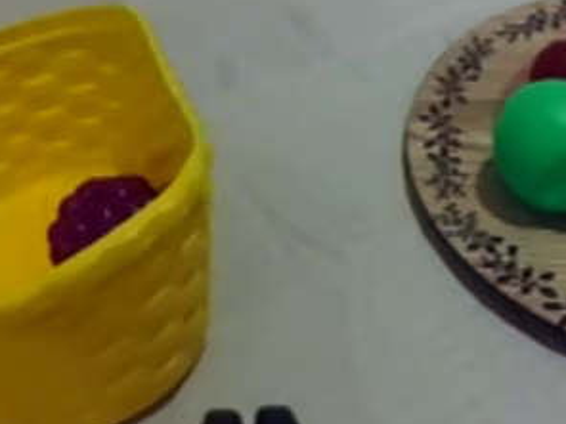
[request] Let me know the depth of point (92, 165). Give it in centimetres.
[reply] Around 47.3 cm.
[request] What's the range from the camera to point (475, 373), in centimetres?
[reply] Around 32.3 cm.
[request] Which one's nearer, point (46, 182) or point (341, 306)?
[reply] Point (341, 306).
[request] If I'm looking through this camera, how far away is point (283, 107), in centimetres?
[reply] Around 49.2 cm.
